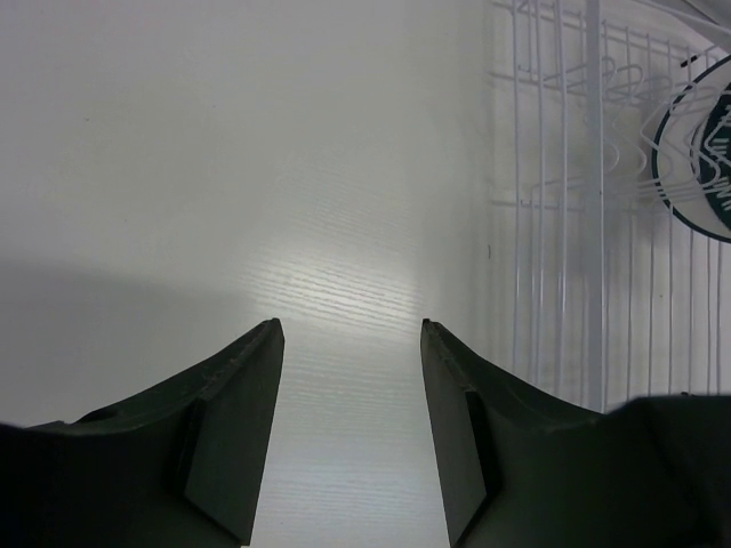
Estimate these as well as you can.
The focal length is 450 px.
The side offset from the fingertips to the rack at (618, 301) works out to 25 cm right.
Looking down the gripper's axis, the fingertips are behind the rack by 18 cm.
